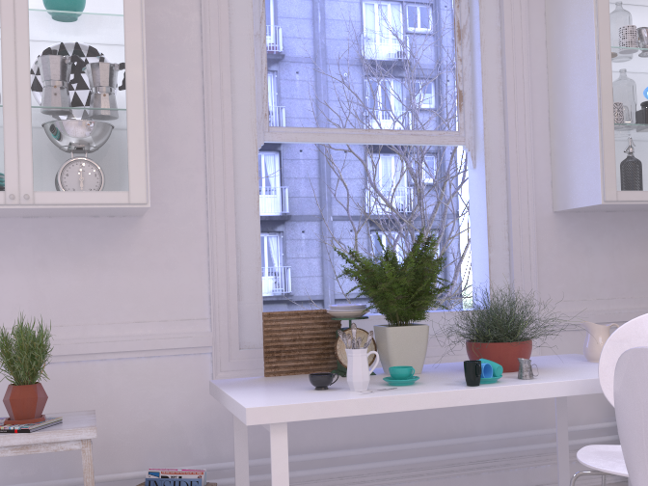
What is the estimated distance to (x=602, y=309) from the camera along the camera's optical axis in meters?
3.86

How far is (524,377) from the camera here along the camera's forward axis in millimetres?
2734

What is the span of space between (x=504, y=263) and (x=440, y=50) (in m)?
1.01

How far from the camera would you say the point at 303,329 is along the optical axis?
3176 millimetres

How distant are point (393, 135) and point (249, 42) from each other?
0.74 meters

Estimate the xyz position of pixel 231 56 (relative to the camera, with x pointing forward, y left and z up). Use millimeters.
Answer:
(3503, 369, 753)

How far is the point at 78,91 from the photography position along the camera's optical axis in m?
2.92

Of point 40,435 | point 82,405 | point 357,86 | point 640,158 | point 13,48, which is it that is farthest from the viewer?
point 357,86

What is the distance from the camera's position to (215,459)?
3.37 meters

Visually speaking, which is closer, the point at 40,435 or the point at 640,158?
the point at 40,435

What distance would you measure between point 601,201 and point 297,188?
12.4 feet

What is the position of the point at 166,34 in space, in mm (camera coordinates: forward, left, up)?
(3402, 612, 814)

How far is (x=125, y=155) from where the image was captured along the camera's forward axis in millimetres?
2950

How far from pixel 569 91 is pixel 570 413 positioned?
144cm

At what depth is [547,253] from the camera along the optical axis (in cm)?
381

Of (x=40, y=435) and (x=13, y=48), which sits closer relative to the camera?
(x=40, y=435)

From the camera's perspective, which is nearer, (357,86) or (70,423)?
(70,423)

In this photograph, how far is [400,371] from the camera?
2.72 metres

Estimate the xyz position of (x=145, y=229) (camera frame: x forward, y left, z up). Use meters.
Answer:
(3.34, 0.68, 0.05)

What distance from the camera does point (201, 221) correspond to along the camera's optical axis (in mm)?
3403

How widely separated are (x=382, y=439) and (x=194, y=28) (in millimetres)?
1834

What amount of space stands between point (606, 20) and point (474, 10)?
621mm

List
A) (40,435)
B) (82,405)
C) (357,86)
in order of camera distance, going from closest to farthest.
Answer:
1. (40,435)
2. (82,405)
3. (357,86)
